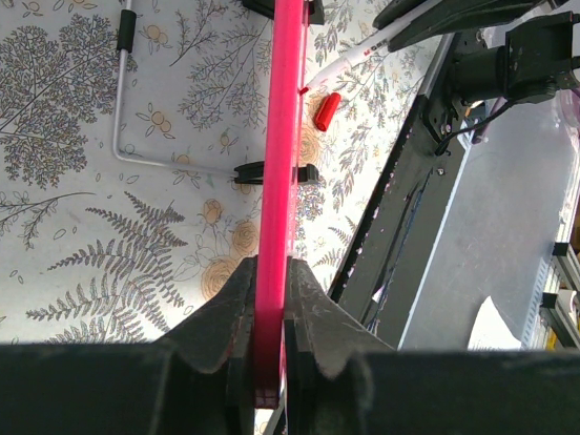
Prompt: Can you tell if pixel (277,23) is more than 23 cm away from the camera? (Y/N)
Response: N

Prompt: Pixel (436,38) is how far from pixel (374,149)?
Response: 20 cm

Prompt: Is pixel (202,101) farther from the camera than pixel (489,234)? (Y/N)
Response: N

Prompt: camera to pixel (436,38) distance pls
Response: 58 cm

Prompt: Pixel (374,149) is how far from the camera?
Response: 49 cm

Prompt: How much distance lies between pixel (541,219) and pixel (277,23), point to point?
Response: 87 cm

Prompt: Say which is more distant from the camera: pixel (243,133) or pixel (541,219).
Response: Pixel (541,219)

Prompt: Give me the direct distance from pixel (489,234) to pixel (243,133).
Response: 47 cm

